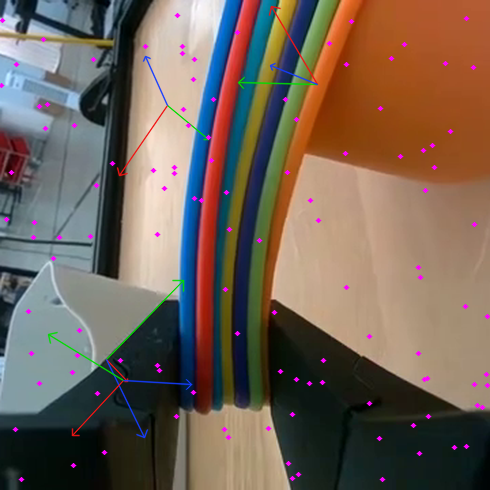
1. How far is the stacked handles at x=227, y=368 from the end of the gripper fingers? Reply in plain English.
The distance from the fingertips to the stacked handles at x=227, y=368 is 2.2 cm.
